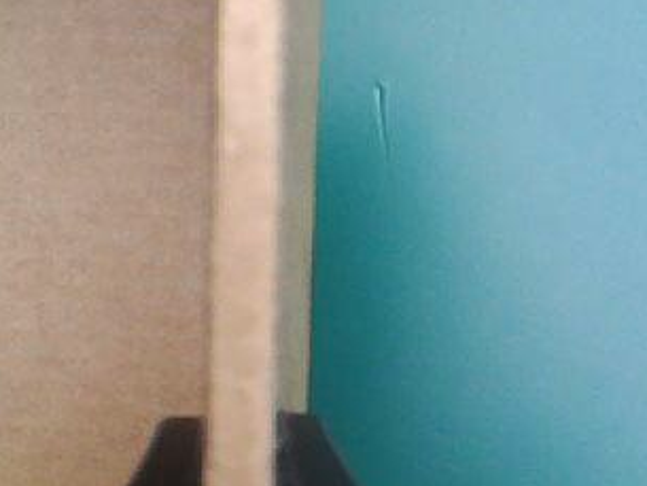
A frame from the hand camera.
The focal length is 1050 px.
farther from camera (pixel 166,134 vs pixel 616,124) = pixel 616,124
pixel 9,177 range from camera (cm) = 18.6
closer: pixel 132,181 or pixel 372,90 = pixel 132,181
